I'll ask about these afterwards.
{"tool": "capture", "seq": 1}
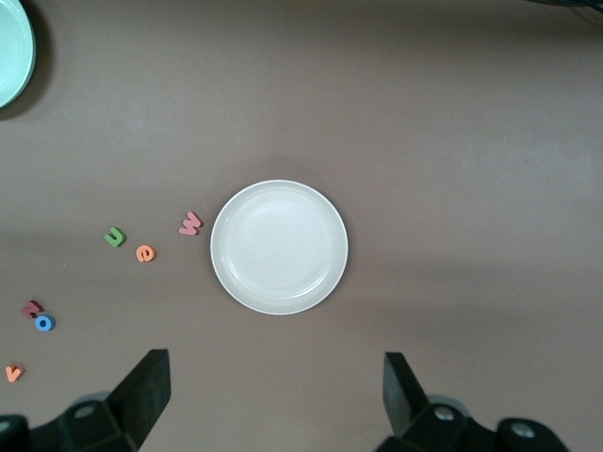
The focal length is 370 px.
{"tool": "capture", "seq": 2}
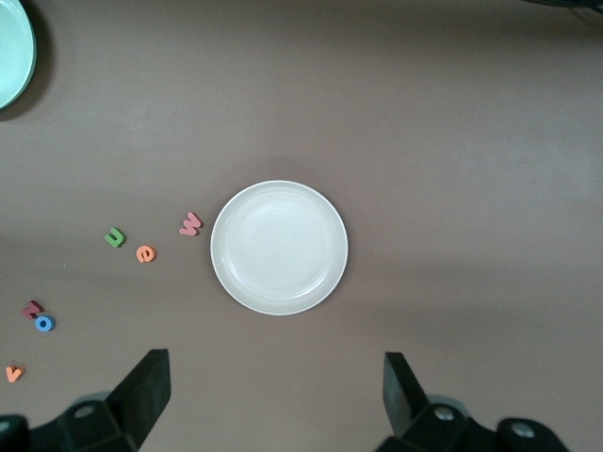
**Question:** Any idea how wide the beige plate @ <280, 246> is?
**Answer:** 202 mm

